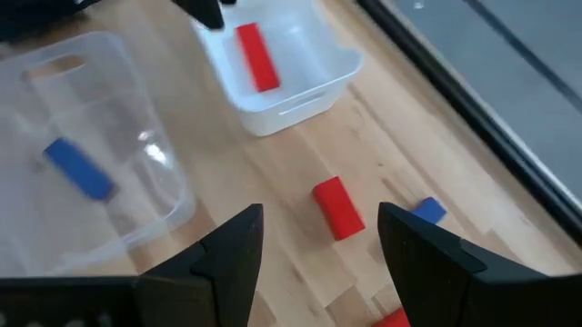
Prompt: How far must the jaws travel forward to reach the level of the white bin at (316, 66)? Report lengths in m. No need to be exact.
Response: 0.31 m

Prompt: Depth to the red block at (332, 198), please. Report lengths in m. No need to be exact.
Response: 0.30 m

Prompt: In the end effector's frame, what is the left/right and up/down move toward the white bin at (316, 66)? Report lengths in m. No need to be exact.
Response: Right: 0.01 m and up: 0.04 m

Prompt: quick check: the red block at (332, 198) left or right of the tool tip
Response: Right

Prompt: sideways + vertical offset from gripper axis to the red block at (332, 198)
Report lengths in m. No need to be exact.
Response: Right: 0.02 m and down: 0.08 m

